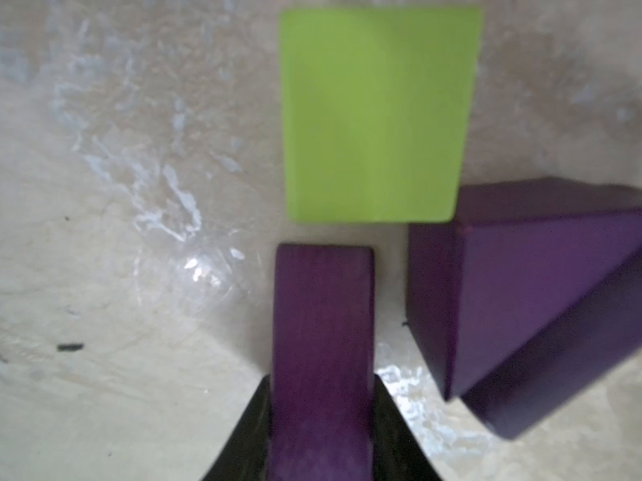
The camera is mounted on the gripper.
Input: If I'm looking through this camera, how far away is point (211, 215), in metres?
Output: 0.077
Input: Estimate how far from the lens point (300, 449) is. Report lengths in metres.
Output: 0.077
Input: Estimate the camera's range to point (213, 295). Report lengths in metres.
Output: 0.086
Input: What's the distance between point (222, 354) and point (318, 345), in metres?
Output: 0.038
